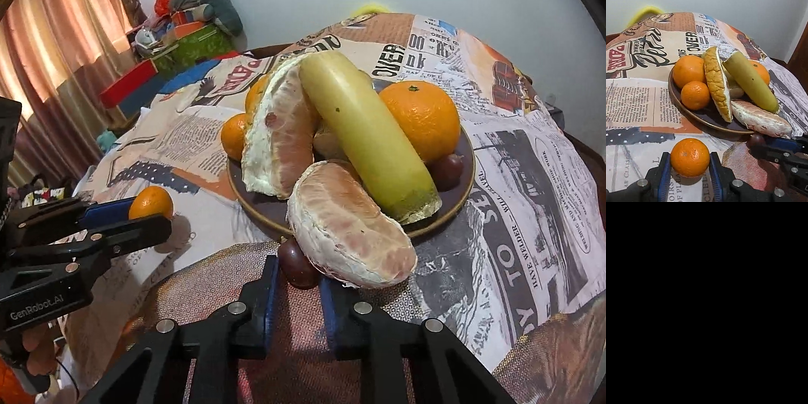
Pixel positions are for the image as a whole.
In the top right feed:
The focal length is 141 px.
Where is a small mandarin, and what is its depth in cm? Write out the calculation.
Pixel: (690, 157)
Opposite edges: (670, 157), (709, 157)
Size in pixels = 709 - 670 = 39 px
Physical size ≈ 3.2 cm
Depth = focal length · physical size / size in pixels = 141 · 3.2 / 39 = 11.6 cm
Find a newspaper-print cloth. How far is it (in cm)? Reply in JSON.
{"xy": [617, 111], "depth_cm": 16.9}
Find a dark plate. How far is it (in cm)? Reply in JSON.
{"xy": [704, 120], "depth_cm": 17.1}
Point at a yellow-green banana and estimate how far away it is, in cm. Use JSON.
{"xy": [750, 85], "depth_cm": 17.7}
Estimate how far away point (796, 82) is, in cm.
34.6
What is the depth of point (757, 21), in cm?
128.2
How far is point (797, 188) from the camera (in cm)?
8.2
